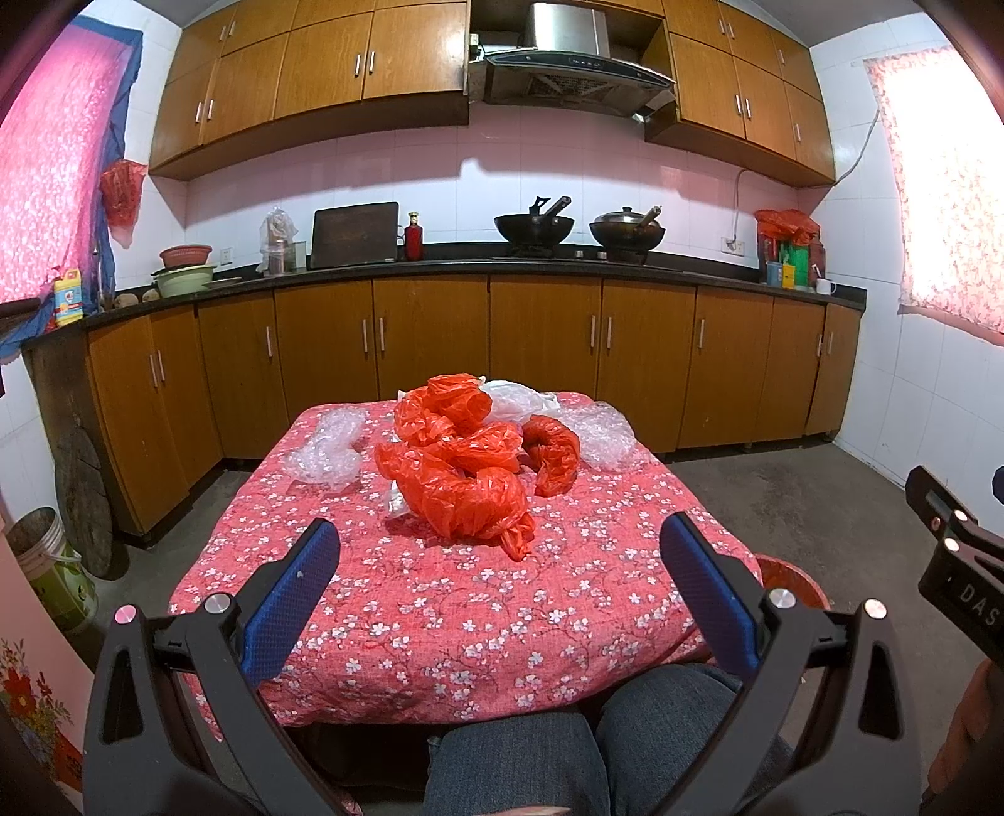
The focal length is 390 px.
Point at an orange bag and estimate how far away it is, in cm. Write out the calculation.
Location: (552, 445)
Opposite edges: (529, 456), (579, 454)
Span in the image = √((579 − 529)² + (456 − 454)²) = 50 px
Actual span ≈ 6.0 cm
Depth = focal length × actual span / span in the image = 390 × 6.0 / 50 = 46.8 cm
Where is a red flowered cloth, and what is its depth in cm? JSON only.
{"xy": [423, 627], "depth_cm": 24.4}
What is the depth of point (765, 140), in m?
1.180
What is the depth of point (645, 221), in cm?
119.3
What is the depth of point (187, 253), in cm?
124.1
